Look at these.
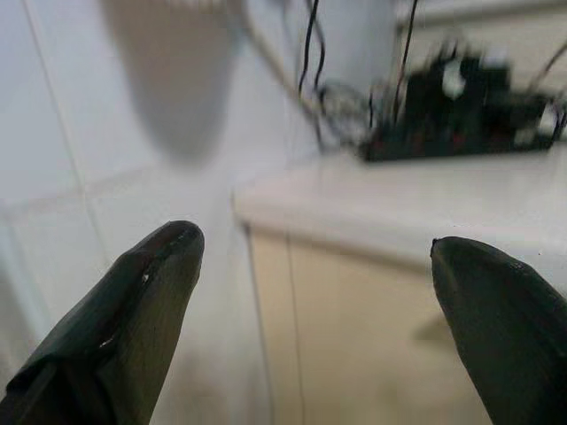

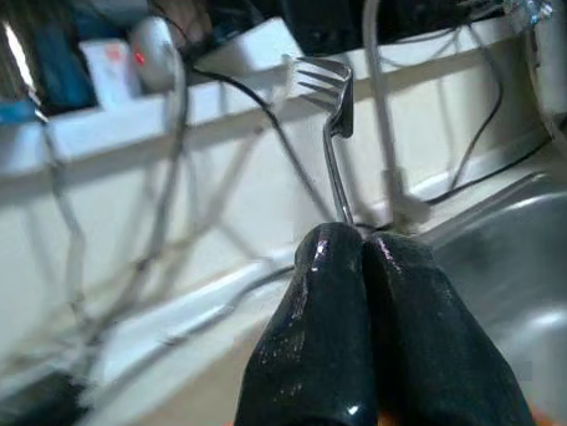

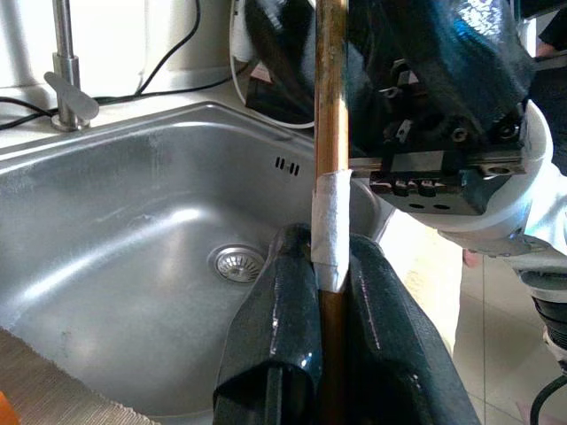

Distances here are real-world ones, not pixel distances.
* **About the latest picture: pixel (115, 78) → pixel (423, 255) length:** 526 mm
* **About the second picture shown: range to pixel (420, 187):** 714 mm
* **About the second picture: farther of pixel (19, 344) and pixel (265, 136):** pixel (265, 136)
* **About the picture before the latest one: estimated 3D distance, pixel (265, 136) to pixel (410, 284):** 506 mm
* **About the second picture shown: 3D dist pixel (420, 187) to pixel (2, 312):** 530 mm
